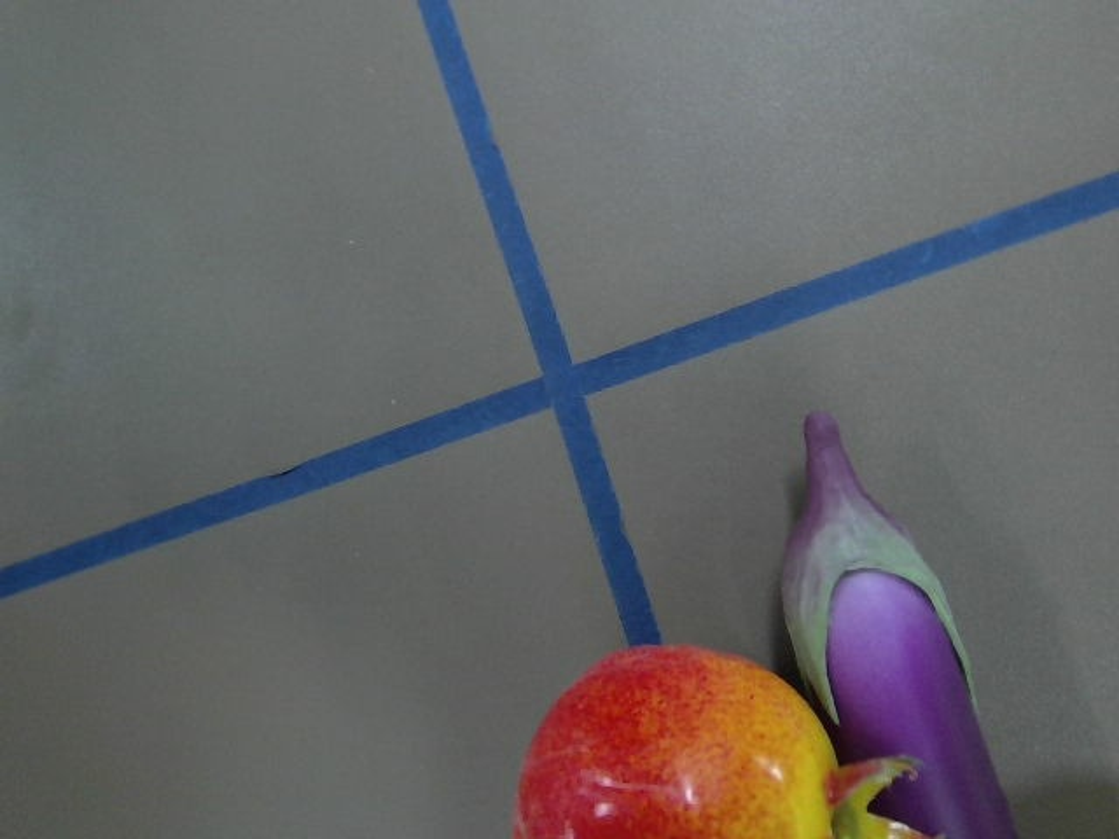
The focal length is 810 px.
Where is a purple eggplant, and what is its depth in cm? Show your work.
Location: (883, 665)
Edge pixels: (800, 666), (949, 612)
Apparent size = sqrt((949 - 800)^2 + (666 - 612)^2) = 158 px
Real size: about 3.8 cm
Depth = focal length * real size / apparent size = 810 * 3.8 / 158 = 19.5 cm
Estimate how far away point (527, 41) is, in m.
0.257
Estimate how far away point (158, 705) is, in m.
0.261
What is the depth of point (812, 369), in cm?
23.1
